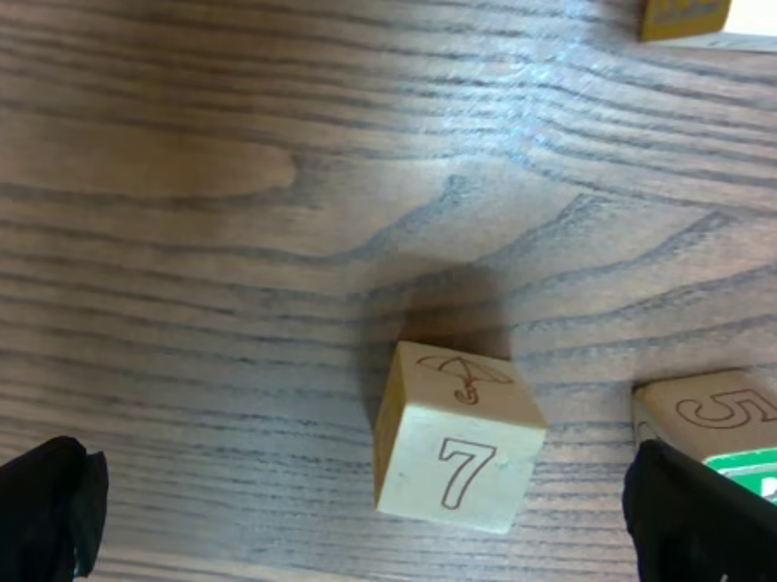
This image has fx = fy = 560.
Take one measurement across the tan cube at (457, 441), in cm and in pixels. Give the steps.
Real size ≈ 4.0 cm
Edges: (441, 523), (475, 354)
Size in the image = √((475 - 441)² + (523 - 354)²) = 172 px
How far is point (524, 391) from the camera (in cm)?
12.7
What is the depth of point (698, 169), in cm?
12.5
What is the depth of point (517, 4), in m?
0.116
